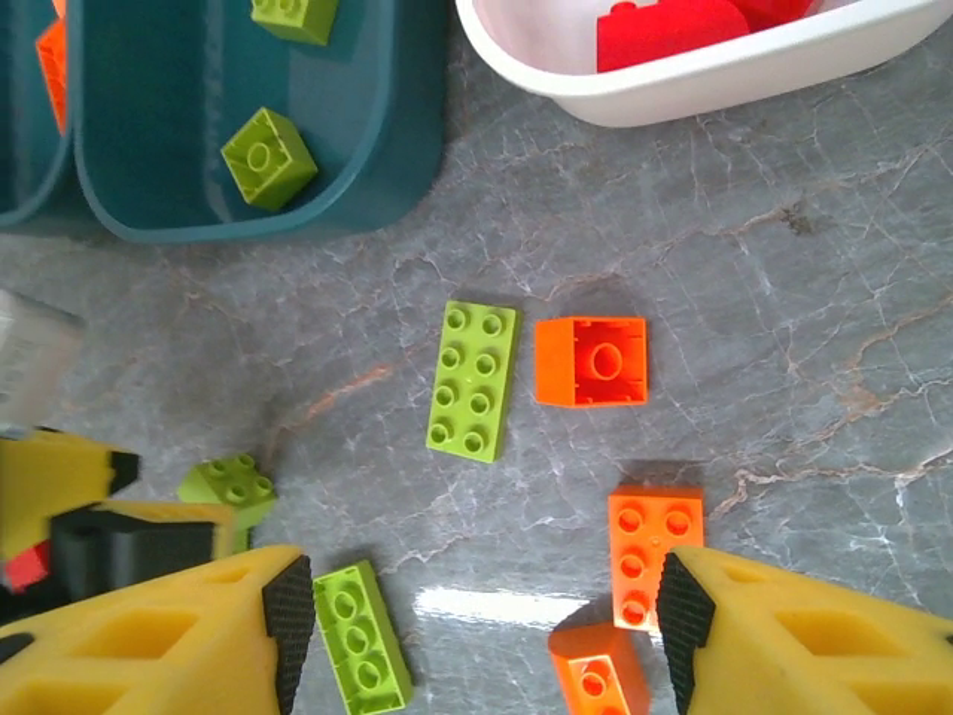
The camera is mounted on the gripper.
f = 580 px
Should the gripper move right or left so that it ends up closer to the upturned orange square brick at pixel (594, 362)?
right

If the gripper were moved 200 mm forward, would its fingertips stop short of the long green eight-stud brick at pixel (474, 380)?
no

